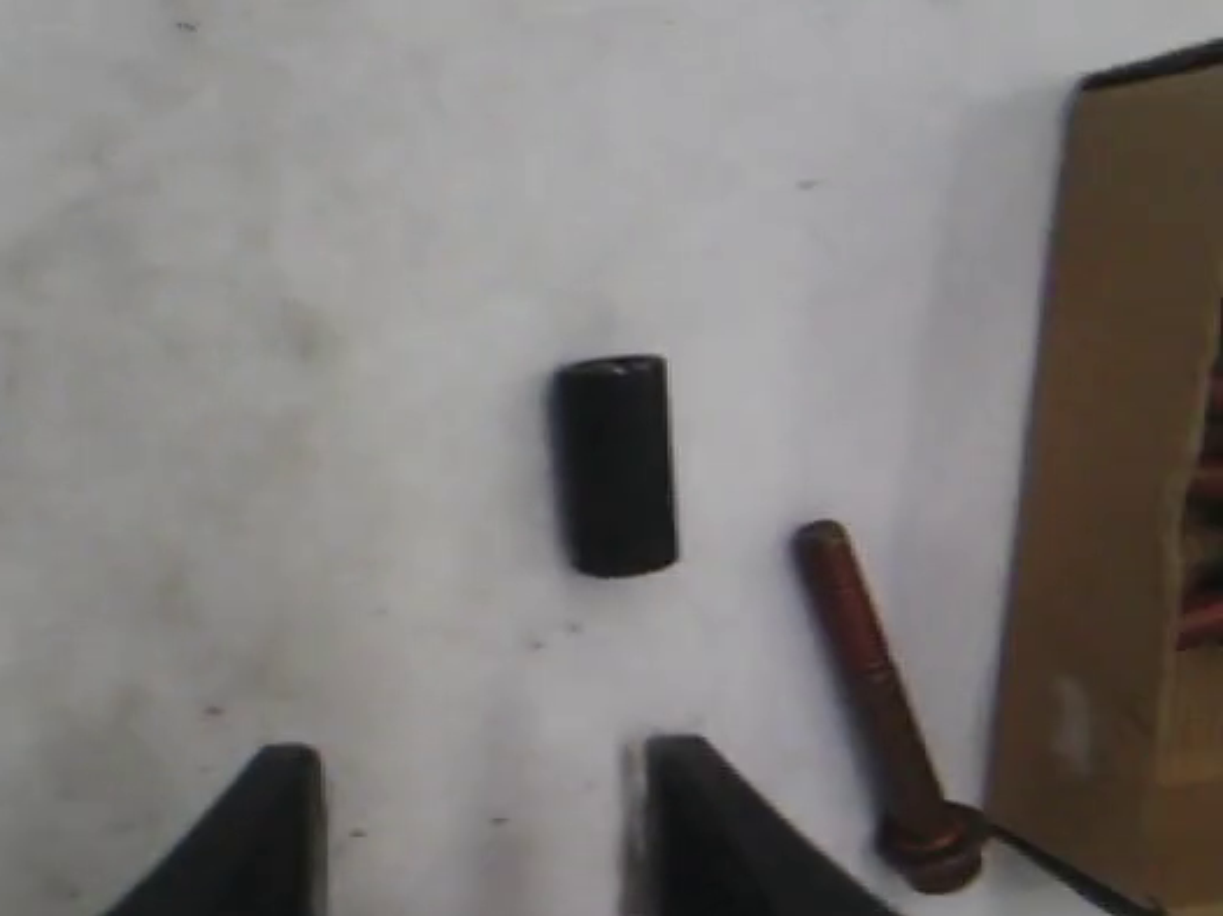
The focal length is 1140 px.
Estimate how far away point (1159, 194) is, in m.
0.19
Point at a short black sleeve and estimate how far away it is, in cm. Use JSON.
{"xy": [617, 461], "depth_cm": 17.5}
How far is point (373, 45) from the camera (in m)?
0.17
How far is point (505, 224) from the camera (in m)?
0.18
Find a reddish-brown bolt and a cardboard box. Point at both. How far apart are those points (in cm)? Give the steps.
Reddish-brown bolt: at (875, 684), depth ≈ 20.7 cm
Cardboard box: at (1107, 514), depth ≈ 20.5 cm
Difference across the image ≈ 5.1 cm
Depth difference = 20.7 - 20.5 = 0.2 cm
Straight-line distance = √(difference across the image² + depth difference²) = √(5.1² + 0.2²) = 5.1 cm
